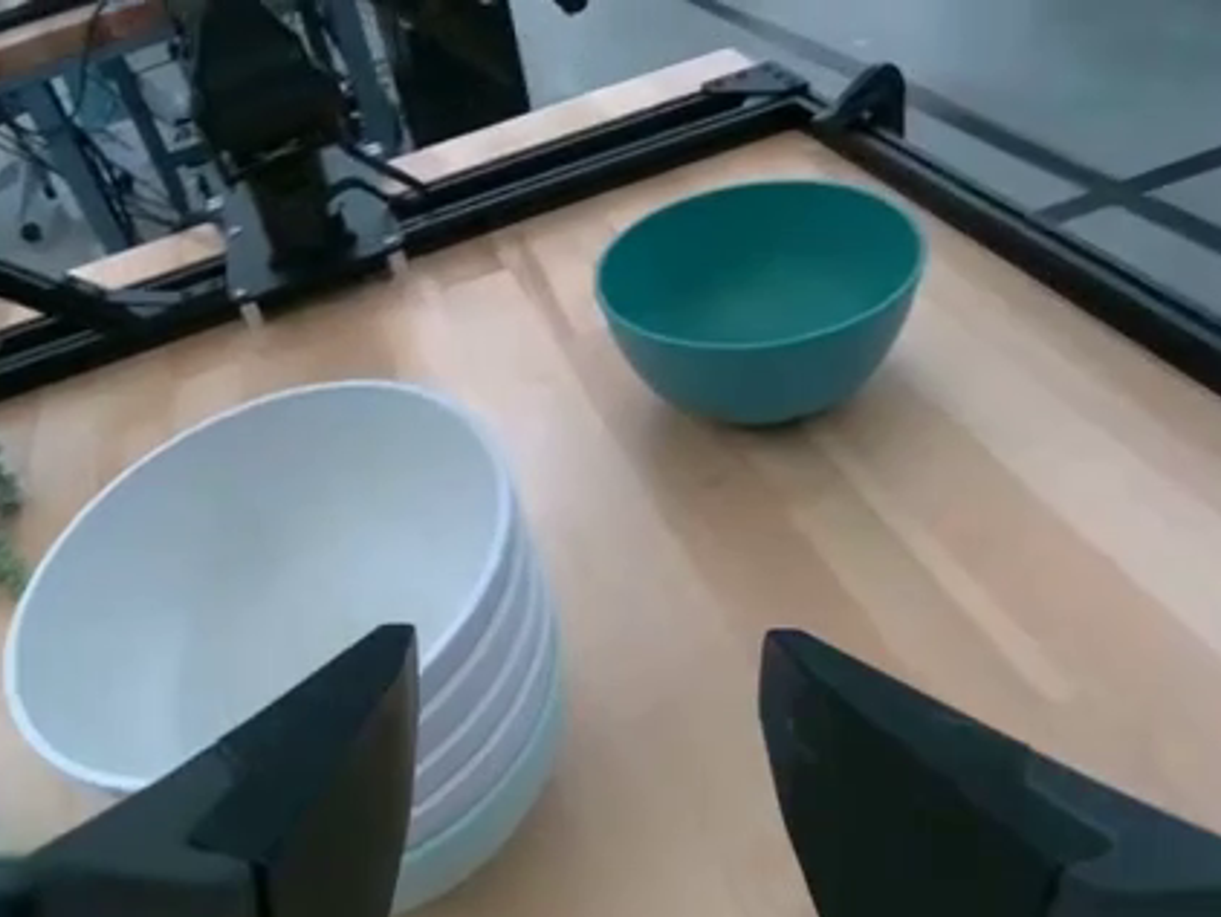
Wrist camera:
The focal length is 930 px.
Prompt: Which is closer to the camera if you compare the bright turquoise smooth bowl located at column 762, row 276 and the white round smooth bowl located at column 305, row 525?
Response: the white round smooth bowl

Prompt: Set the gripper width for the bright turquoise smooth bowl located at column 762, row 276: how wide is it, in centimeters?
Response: 14.2 cm

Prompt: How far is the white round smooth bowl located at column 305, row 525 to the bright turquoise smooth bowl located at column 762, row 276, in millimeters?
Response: 308 mm

